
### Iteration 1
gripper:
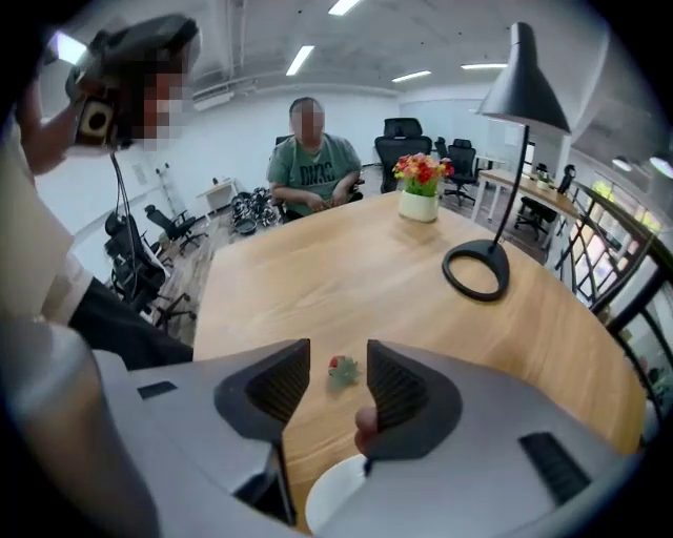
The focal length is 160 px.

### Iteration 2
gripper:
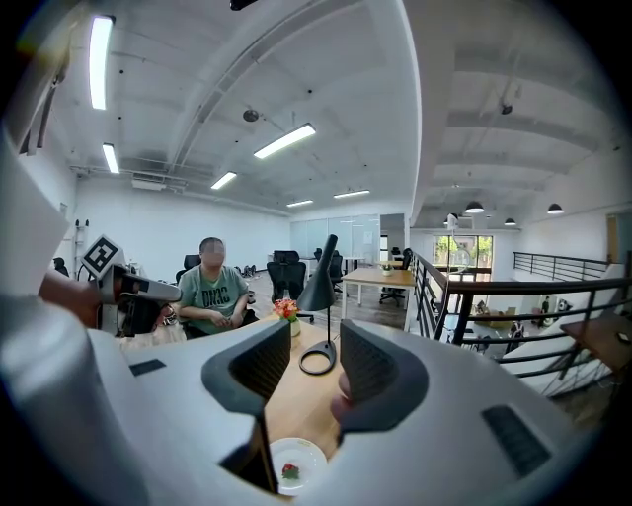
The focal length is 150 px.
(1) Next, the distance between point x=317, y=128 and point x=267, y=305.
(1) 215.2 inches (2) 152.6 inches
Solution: 2
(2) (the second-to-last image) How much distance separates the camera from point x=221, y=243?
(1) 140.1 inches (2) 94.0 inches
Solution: 2
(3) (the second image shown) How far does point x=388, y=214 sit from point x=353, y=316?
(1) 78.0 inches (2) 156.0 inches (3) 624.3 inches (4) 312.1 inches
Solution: 2
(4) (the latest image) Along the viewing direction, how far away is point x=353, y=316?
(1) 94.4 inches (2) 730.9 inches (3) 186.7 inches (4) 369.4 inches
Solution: 1
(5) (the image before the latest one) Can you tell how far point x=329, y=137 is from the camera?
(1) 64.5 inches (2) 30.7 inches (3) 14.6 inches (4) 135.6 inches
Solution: 2
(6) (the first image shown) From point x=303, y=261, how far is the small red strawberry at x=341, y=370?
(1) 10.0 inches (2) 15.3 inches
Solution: 1
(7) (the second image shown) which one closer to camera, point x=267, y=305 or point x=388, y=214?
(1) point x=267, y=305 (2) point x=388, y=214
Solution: 1
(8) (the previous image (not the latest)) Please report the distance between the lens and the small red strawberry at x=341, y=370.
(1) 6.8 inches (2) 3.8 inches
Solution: 1
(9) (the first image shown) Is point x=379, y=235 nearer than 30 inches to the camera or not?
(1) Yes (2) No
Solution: 1
